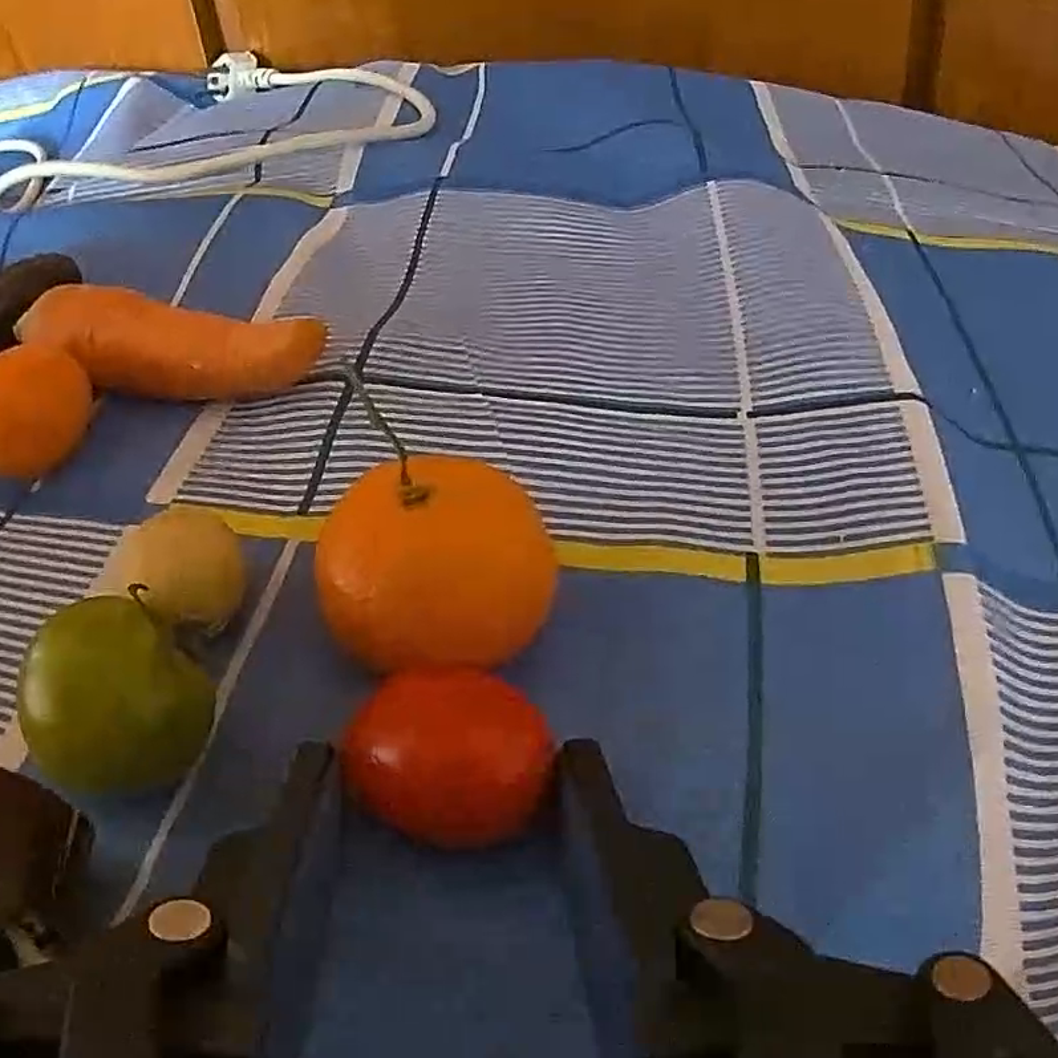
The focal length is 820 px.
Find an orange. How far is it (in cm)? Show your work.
Position in the image: (432, 575)
Endpoints: (315, 567), (555, 557)
Size in pixels = sqrt((555 - 315)**2 + (567 - 557)**2) = 240 px
Actual size ~ 3.9 cm
Depth = focal length * actual size / size in pixels = 820 * 3.9 / 240 = 13.3 cm
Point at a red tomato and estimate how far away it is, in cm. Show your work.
Position in the image: (446, 755)
Endpoints: (367, 701), (535, 810)
Size in pixels = sqrt((535 - 367)**2 + (810 - 701)**2) = 200 px
Actual size ~ 2.9 cm
Depth = focal length * actual size / size in pixels = 820 * 2.9 / 200 = 11.9 cm
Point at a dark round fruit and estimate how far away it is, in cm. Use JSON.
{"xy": [3, 300], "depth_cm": 22.8}
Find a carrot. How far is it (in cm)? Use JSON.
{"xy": [144, 348], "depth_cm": 19.7}
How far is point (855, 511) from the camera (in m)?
0.152
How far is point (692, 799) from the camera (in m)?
0.120
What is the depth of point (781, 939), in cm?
7.3
